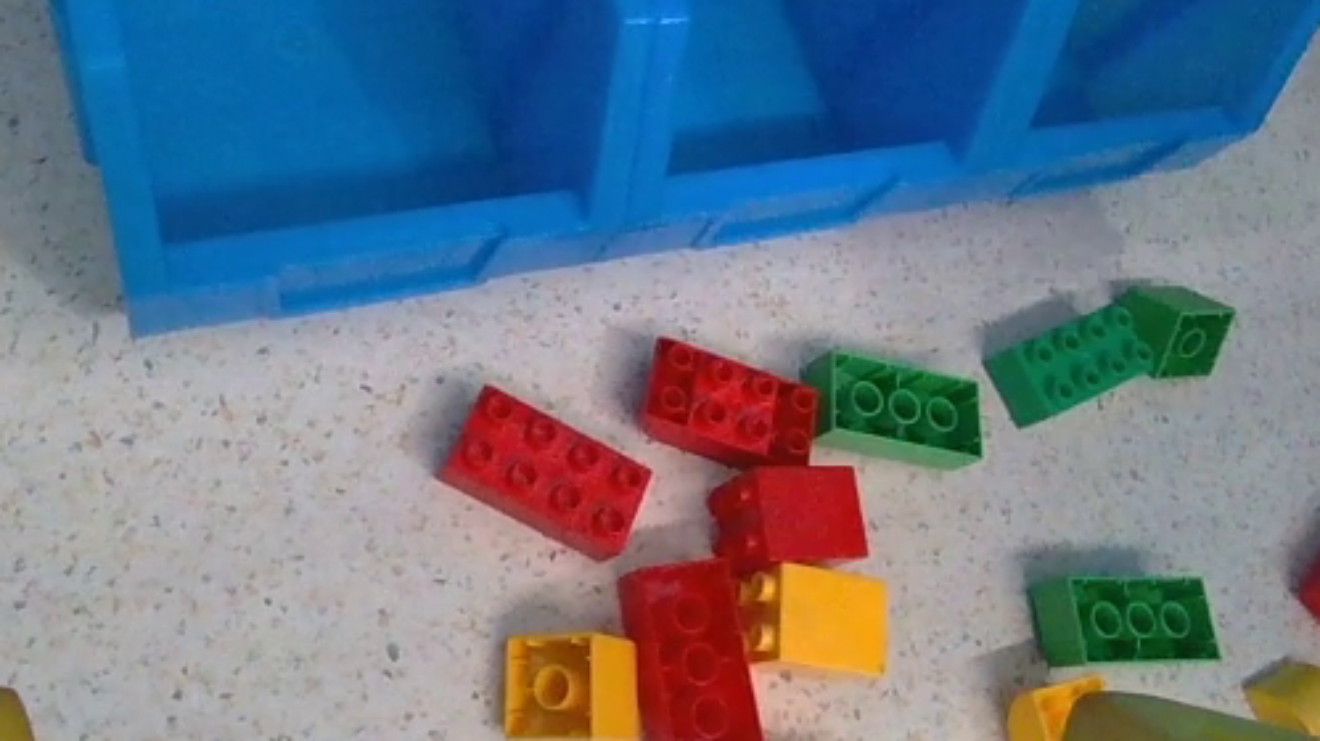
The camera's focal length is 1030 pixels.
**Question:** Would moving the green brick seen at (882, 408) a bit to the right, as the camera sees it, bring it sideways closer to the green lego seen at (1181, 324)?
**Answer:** yes

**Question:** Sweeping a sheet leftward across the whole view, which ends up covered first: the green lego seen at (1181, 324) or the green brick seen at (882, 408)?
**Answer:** the green lego

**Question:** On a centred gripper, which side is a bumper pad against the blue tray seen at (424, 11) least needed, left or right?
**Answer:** right

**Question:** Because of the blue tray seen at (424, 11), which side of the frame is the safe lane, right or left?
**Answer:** right

